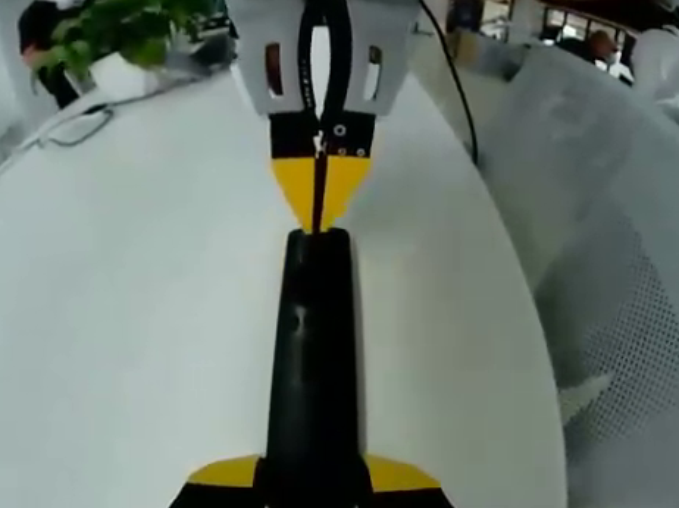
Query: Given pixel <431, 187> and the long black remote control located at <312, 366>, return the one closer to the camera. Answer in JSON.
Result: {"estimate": "long black remote control located at <312, 366>"}
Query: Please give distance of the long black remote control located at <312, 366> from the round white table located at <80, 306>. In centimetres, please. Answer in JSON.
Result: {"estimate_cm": 17.4}
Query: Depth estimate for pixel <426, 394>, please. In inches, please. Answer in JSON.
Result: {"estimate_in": 5.2}
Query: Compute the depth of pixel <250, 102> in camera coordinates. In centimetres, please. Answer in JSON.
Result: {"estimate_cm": 12.3}
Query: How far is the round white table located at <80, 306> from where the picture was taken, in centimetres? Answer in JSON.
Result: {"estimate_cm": 16.0}
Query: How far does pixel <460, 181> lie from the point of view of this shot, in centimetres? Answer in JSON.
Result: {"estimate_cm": 25.2}
